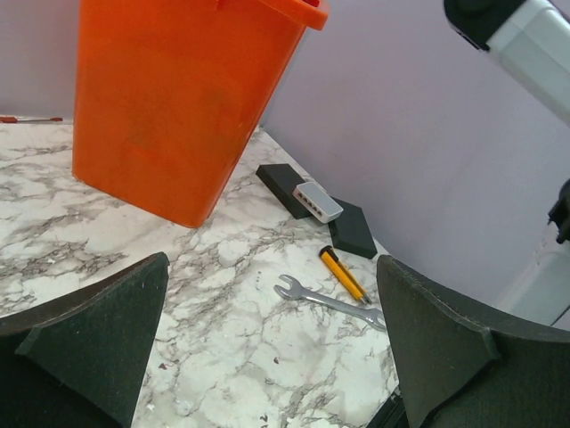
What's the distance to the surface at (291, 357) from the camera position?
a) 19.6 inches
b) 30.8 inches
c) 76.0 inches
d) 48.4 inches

a

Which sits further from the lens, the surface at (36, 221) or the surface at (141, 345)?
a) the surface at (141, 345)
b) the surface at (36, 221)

b

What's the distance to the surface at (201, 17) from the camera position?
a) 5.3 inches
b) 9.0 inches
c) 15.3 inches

c

